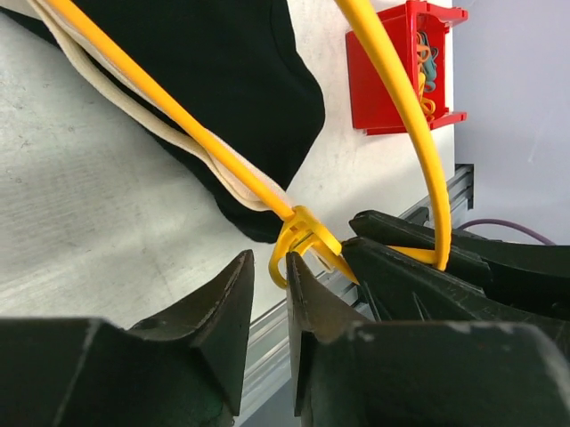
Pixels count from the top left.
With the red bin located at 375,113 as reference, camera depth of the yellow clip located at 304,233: closer.
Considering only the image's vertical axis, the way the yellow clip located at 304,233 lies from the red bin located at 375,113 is down.
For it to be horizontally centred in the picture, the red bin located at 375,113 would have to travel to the left.
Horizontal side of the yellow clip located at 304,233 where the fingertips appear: left
